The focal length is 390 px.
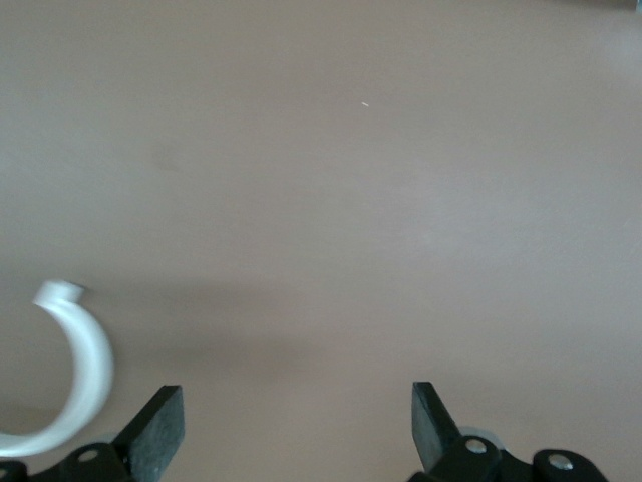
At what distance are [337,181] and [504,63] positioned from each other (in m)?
0.23

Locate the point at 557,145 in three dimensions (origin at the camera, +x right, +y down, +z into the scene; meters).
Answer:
(0.261, -0.112, 0.431)

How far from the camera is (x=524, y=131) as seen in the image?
42.8 cm

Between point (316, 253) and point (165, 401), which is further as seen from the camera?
point (316, 253)

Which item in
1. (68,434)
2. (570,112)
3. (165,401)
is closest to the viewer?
(165,401)

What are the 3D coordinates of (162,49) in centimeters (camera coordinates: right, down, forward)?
(-16.9, -20.4, 40.2)

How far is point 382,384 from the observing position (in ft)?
1.39

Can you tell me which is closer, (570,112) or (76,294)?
(76,294)

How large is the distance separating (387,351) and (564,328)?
0.20m

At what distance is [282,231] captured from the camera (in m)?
0.41

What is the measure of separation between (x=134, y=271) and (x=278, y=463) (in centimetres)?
25.5

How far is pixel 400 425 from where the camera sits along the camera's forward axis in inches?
16.69

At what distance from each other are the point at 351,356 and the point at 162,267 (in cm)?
22.2

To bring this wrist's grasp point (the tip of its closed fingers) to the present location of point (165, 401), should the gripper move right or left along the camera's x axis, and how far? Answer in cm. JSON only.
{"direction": "left", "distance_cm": 4.5}

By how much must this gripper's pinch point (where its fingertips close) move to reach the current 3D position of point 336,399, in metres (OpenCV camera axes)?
(0.024, 0.104, 0.255)

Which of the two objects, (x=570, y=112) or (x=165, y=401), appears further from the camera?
(x=570, y=112)

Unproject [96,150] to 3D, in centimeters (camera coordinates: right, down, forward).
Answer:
(-23.6, -9.9, 40.0)

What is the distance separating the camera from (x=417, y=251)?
42.3cm

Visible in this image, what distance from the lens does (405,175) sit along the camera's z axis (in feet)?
1.38

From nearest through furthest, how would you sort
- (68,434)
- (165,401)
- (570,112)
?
(165,401) < (68,434) < (570,112)

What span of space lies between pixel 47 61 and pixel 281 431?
17.92 inches

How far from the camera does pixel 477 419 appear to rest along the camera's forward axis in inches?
16.89

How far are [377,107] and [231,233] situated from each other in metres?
0.21

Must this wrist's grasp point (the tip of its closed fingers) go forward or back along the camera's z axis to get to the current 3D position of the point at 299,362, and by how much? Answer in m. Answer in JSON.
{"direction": "forward", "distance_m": 0.252}

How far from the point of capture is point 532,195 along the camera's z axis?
43.0 cm

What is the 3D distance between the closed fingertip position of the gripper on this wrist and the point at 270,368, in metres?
0.26

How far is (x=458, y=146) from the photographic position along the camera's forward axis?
42.4cm
